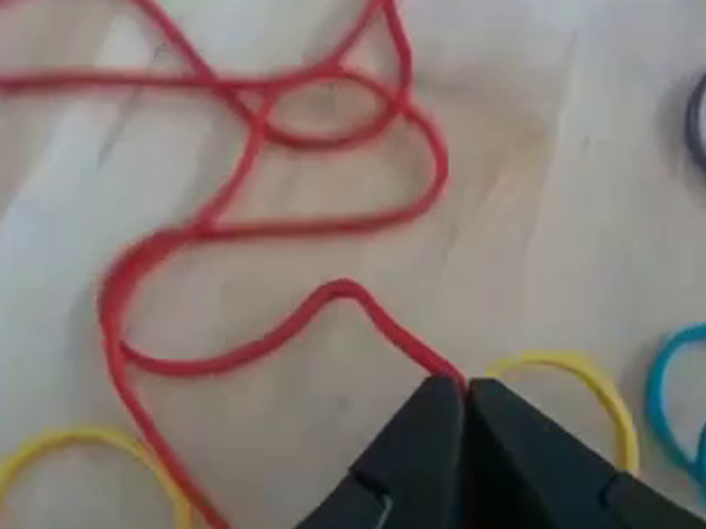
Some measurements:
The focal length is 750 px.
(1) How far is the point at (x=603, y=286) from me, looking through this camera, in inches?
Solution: 5.0 inches.
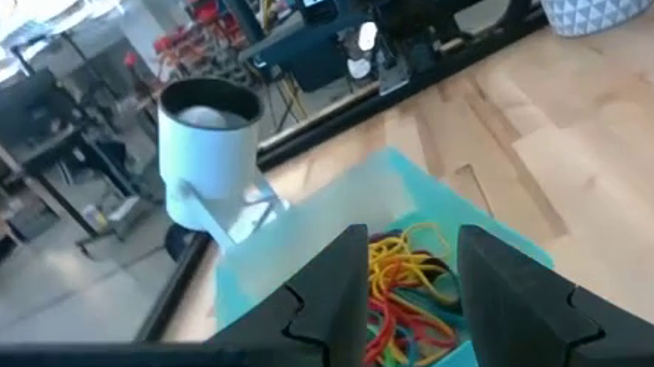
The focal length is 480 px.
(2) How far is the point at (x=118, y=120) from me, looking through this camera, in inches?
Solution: 150.9 inches.
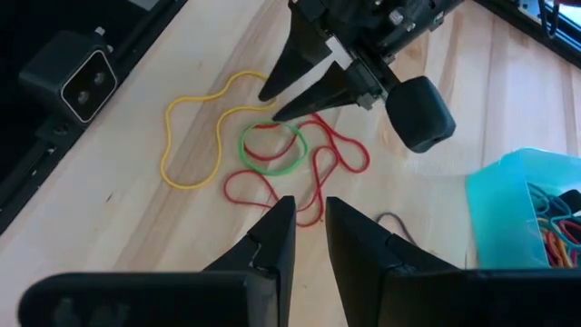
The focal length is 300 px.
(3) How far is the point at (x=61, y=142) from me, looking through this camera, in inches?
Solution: 8.5 inches.
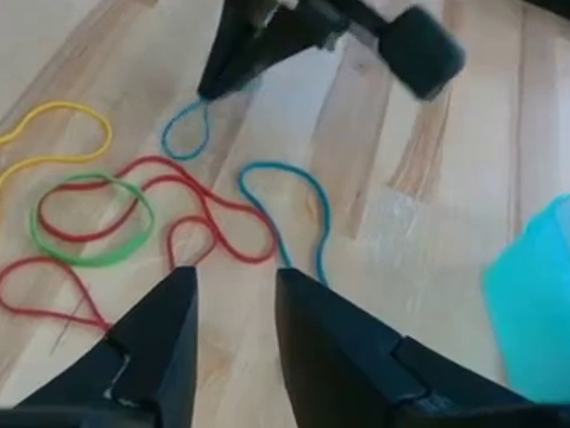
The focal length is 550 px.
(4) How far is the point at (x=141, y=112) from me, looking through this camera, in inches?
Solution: 12.6 inches.
